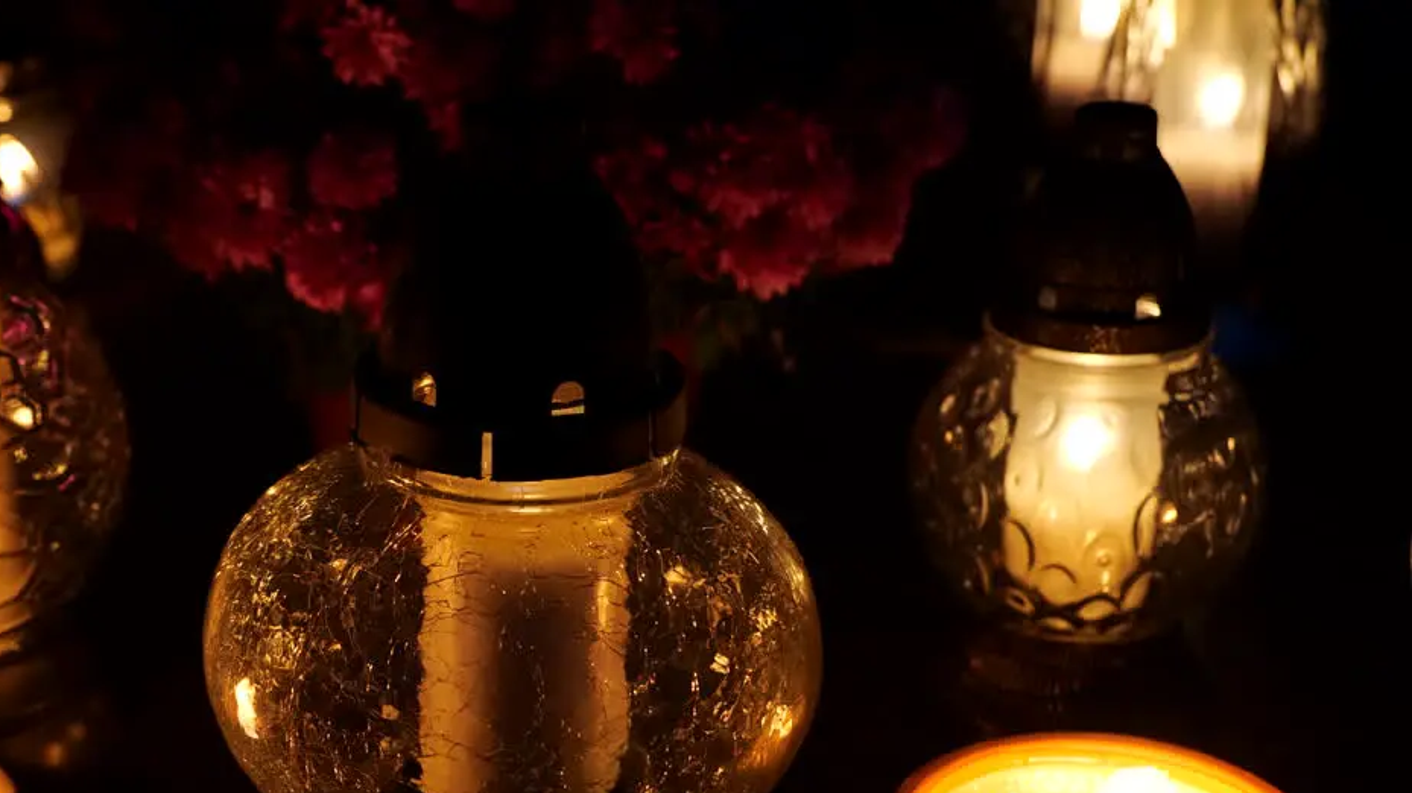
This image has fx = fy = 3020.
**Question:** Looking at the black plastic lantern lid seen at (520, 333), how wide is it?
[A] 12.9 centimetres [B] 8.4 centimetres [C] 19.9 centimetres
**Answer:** B

